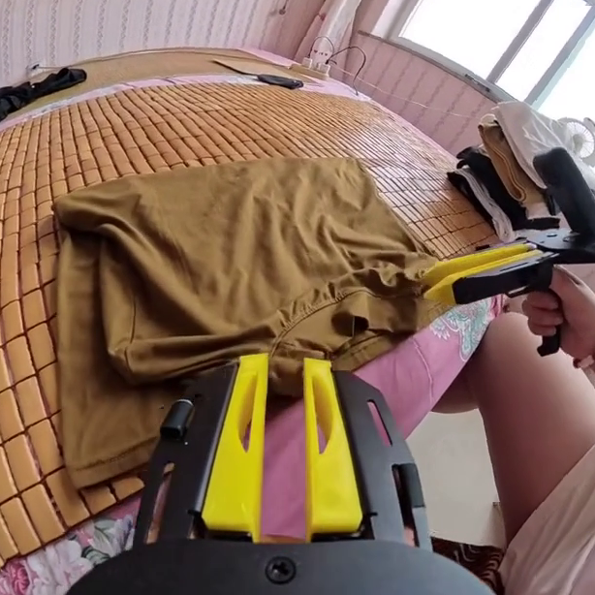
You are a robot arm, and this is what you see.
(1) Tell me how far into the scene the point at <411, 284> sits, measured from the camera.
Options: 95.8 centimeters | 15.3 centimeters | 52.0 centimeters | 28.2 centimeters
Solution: 28.2 centimeters
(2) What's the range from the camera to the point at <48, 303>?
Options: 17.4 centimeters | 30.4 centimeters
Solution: 17.4 centimeters
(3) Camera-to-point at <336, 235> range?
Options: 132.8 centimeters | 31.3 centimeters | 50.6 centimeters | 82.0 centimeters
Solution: 31.3 centimeters
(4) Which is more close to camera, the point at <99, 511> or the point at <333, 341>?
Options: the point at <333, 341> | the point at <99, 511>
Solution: the point at <99, 511>
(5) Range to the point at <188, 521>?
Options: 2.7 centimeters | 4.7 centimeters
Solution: 4.7 centimeters
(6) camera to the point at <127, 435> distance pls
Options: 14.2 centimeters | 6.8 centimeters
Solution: 14.2 centimeters
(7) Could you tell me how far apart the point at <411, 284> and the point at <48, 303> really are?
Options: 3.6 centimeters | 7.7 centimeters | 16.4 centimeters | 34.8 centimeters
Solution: 34.8 centimeters
